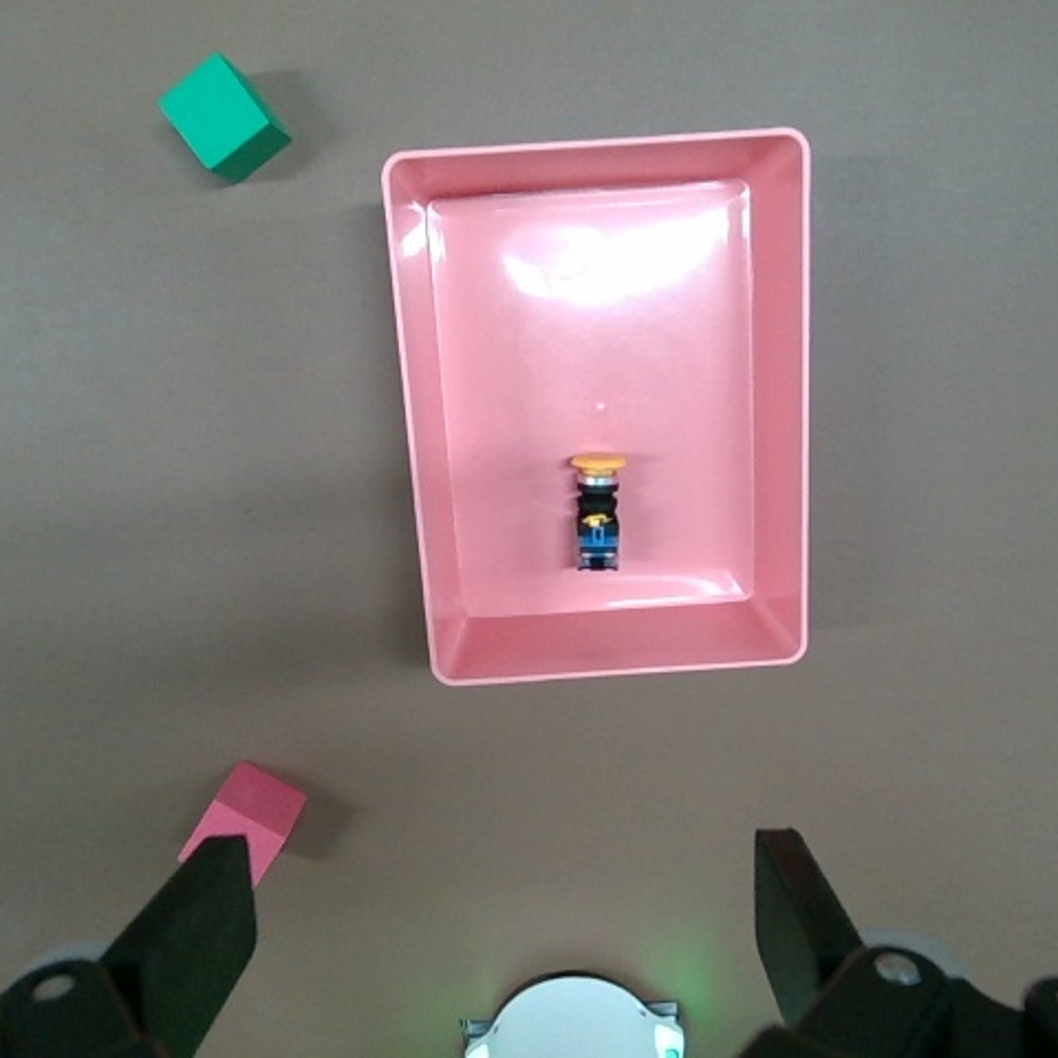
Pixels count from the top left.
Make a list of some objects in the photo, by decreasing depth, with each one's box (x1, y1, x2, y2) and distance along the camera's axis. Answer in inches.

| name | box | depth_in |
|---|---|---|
| pink block | [179, 763, 306, 888] | 25.2 |
| pink plastic tray | [384, 130, 809, 683] | 23.2 |
| small toy figurine | [571, 452, 626, 571] | 23.1 |
| green block | [159, 53, 291, 183] | 20.2 |

